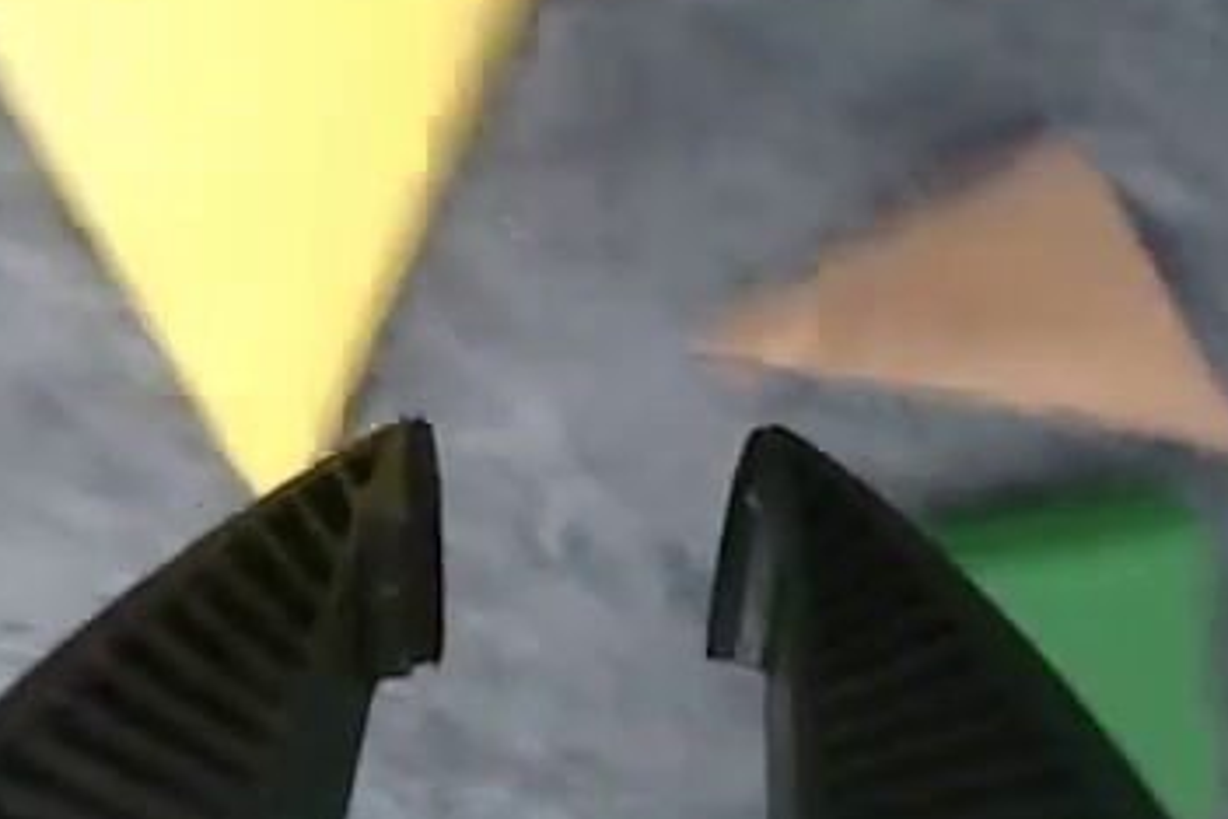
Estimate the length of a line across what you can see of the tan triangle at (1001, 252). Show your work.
Physical span ≈ 2.4 cm
Edge pixels: (972, 405), (1023, 140)
Span in pixels = √((1023 − 972)² + (405 − 140)²) = 270 px
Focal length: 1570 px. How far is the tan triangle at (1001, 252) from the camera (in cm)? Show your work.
Depth = focal length × physical span / span in pixels = 1570 × 2.4 / 270 = 14.0 cm
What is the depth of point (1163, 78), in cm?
13.4
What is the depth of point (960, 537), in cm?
15.0
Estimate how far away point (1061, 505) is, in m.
0.149
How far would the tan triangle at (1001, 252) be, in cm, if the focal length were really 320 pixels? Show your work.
Depth = focal length × physical span / span in pixels = 320 × 2.4 / 270 = 2.8 cm
